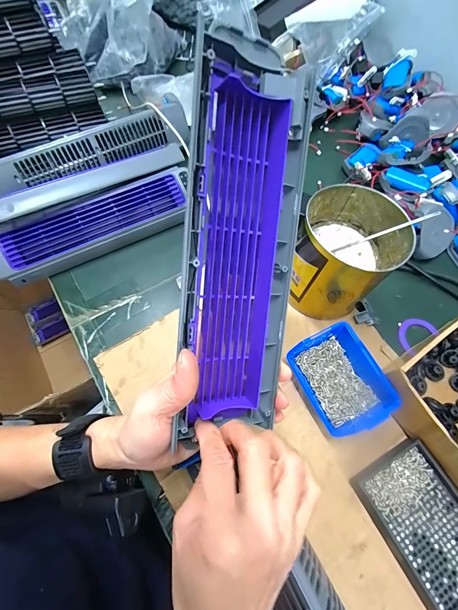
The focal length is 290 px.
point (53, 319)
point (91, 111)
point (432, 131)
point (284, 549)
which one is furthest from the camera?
point (53, 319)

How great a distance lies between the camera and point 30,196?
1.204 ft

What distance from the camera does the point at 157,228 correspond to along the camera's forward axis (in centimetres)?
42.9

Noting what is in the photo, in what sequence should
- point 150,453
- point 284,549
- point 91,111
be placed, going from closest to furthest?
1. point 284,549
2. point 150,453
3. point 91,111

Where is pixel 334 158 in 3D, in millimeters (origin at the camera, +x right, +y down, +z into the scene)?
(195, -272, 542)

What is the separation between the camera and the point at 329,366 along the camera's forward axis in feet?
1.186

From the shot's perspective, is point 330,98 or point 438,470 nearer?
point 438,470

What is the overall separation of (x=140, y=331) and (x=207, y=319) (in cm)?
18.6

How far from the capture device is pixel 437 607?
0.270 meters

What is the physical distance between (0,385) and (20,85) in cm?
66.1

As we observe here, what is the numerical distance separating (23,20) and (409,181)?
58.1 centimetres

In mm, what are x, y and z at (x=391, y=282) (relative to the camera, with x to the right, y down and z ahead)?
(243, -34, 438)

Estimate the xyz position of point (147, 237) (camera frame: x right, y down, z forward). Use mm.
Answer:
(-121, -101, 436)

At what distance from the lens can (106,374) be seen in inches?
13.88

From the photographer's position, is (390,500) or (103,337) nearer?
(390,500)

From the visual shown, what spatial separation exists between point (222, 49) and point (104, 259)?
1.028ft

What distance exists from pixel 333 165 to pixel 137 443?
0.554 metres

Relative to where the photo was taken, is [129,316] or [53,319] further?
[53,319]

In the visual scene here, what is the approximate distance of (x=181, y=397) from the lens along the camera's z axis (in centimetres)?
18.0

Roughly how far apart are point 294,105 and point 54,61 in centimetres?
42.0

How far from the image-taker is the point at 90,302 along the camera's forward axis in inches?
15.60

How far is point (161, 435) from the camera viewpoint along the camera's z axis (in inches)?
7.85

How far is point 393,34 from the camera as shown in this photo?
619 millimetres
